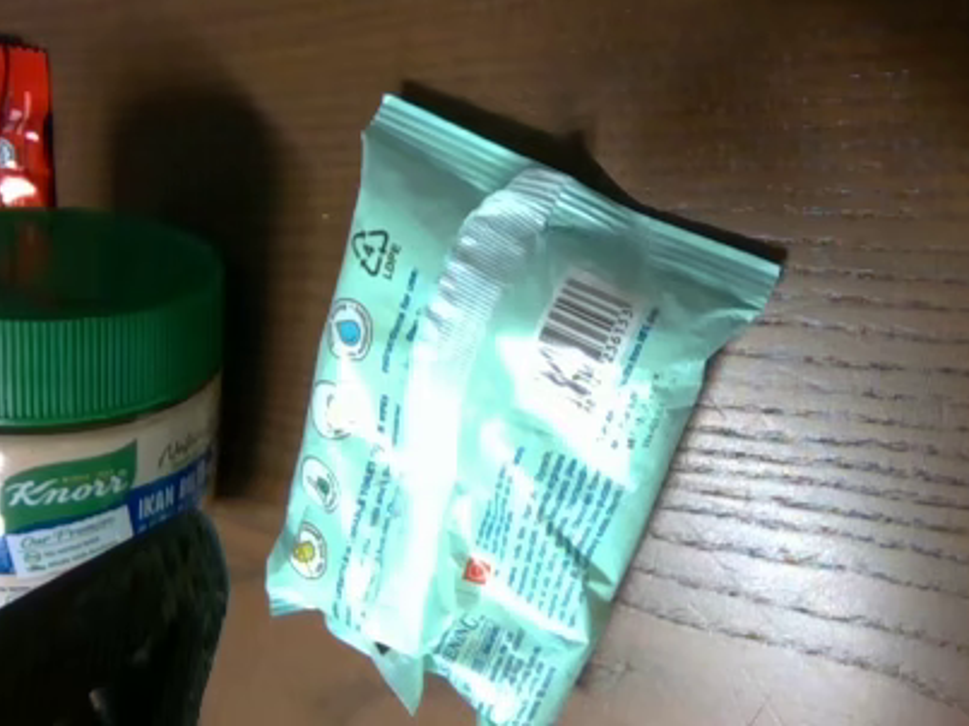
- the mint-green packet at (x=532, y=318) left/right of gripper: Left
- the green-lidded Knorr jar at (x=37, y=313) distance from viewpoint: 15 centimeters
- approach-axis distance from the gripper tips to the mint-green packet at (x=532, y=318): 6 centimeters
- horizontal and vertical end effector correction for the green-lidded Knorr jar at (x=37, y=313): 11 centimeters left and 1 centimeter up
